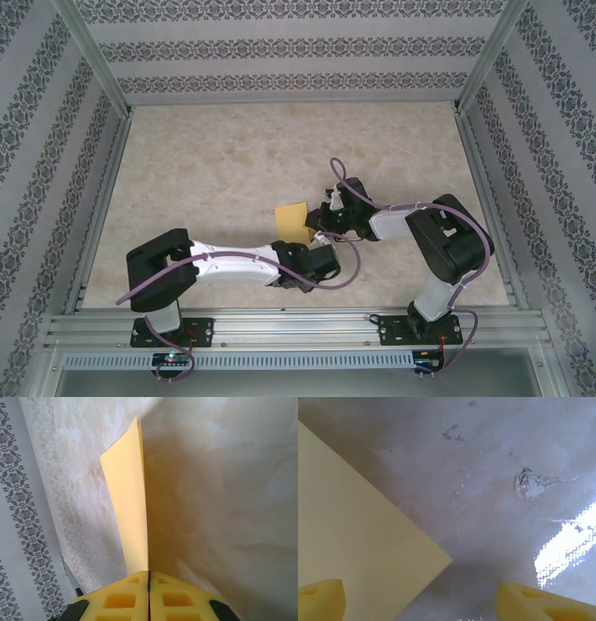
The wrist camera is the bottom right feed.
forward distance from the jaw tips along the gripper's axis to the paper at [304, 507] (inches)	1.0
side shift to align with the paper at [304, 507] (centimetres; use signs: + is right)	-5.0
